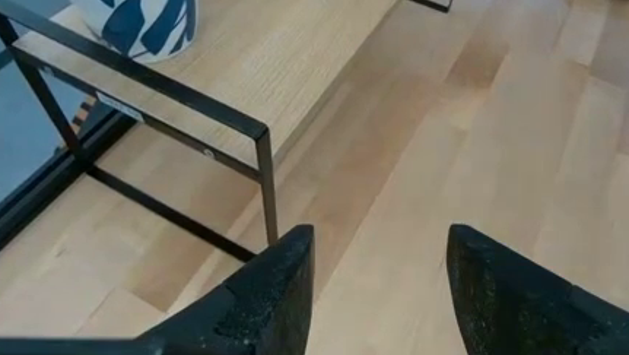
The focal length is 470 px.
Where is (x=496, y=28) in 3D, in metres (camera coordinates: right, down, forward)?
(0.228, -0.186, 0.574)

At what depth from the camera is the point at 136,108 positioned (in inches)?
11.45

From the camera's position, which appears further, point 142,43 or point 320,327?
point 320,327

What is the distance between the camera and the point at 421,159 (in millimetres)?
457

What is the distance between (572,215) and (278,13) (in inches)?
12.57

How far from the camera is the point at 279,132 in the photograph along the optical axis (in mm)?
281

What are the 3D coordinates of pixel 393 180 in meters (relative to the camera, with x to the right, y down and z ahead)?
(0.074, 0.003, 0.442)

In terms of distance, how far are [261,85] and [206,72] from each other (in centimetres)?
3.8

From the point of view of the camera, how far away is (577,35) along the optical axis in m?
0.572

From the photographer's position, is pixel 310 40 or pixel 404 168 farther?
pixel 404 168

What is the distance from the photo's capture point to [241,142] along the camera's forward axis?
27.3 cm

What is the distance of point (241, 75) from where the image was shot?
0.306 m

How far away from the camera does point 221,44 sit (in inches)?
12.62

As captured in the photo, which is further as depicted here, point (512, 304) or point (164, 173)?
point (164, 173)

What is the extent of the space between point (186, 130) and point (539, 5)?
1.751 ft

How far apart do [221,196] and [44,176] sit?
150mm

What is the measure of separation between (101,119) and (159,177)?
0.079 metres

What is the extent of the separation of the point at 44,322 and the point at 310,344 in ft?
0.654

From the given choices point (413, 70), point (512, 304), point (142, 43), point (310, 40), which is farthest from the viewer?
point (413, 70)

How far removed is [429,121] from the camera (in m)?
0.485

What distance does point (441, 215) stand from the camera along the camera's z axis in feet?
1.389

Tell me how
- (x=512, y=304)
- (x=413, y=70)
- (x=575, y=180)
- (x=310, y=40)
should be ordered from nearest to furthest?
(x=512, y=304) → (x=310, y=40) → (x=575, y=180) → (x=413, y=70)

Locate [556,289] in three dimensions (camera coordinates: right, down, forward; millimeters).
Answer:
(37, 17, 71)
